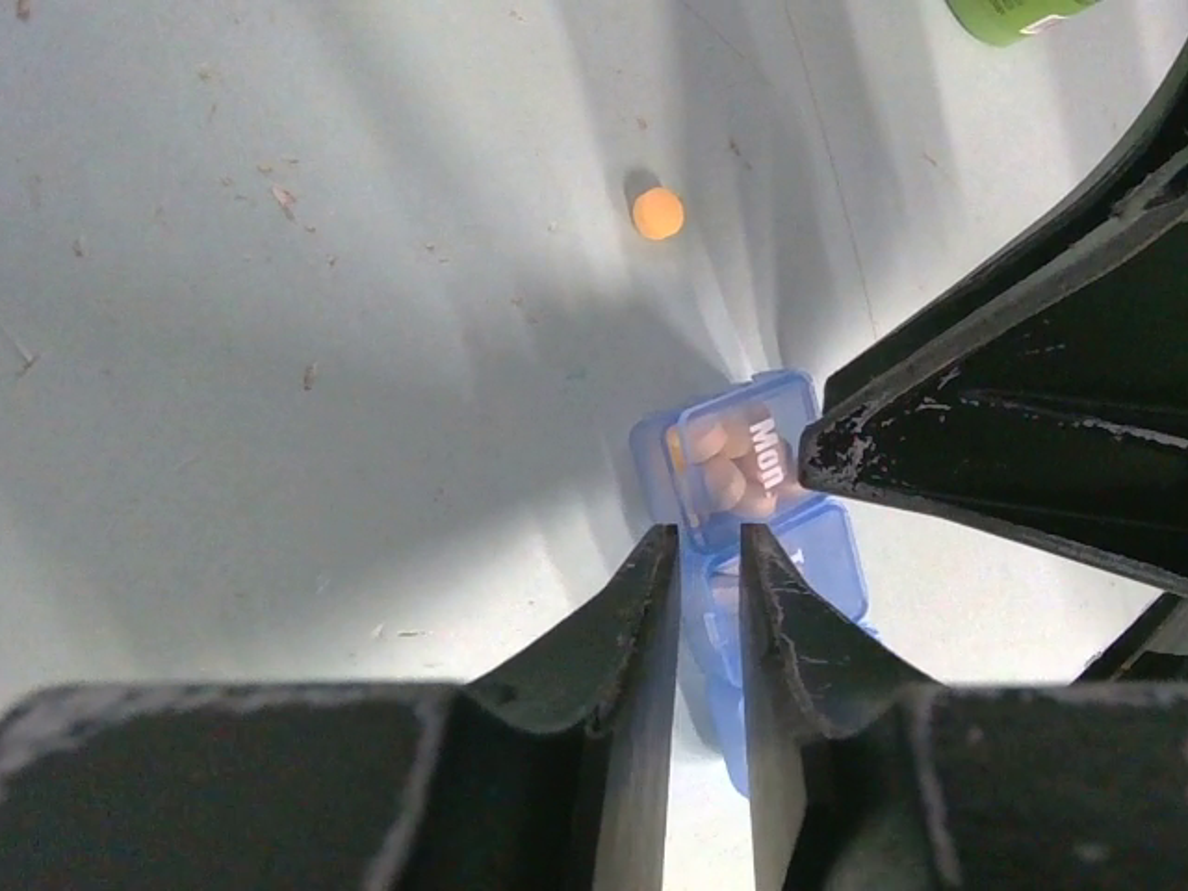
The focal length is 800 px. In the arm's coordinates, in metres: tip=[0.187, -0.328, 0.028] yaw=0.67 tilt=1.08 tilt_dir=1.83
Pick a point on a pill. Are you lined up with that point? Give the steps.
Pill: pixel (658, 205)
Spot straight below the gripper: (704, 548)
Gap right in the picture ≈ 0.000 m
Gap up in the picture ≈ 0.070 m
Picture right, in the arm's axes = (cos(yaw), sin(yaw)) = (cos(0.67), sin(0.67)) = (0.784, 0.621)
Picture up, in the arm's axes = (-sin(yaw), cos(yaw)) = (-0.621, 0.784)
Move = gap right · picture right + gap up · picture up = 0.000 · (0.784, 0.621) + 0.070 · (-0.621, 0.784) = (-0.043, 0.055) m
Goal = tip + move = (0.187, -0.328) + (-0.043, 0.055) = (0.144, -0.273) m
Length of the move = √((-0.043)² + 0.055²) = 0.070 m
Lined up (within 0.02 m)? 0.070 ≥ 0.02, so no
